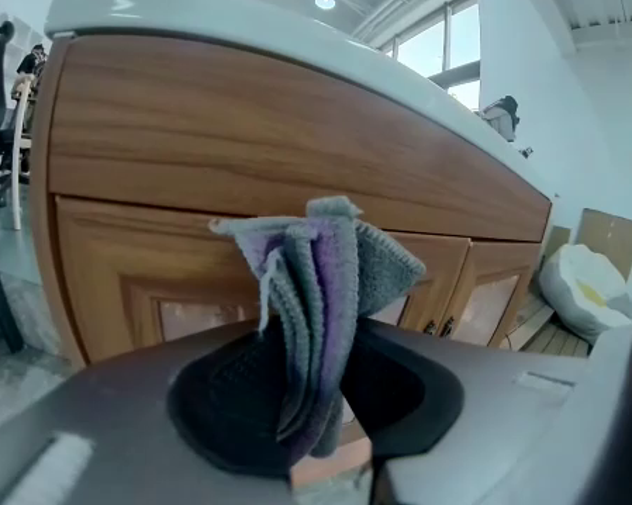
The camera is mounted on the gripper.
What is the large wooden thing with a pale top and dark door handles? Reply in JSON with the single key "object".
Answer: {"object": "cabinet"}
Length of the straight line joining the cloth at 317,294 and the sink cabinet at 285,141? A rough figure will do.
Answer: 66 mm.
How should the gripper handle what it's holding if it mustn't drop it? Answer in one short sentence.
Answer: Keep the jaws firmly closed on the bunched fabric, since it's soft and could slip out.
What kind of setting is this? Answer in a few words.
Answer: Indoors, in a bright, high-ceilinged room
